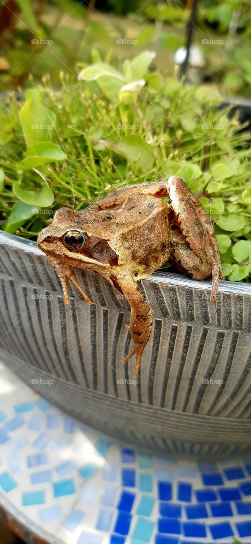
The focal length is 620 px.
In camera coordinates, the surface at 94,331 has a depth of 25.0 centimetres.
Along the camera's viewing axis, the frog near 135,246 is 24.9 centimetres out.
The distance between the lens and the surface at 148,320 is 23.2 centimetres.
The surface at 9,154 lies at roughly 32.1 centimetres from the camera.
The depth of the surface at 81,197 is 28.3 centimetres.
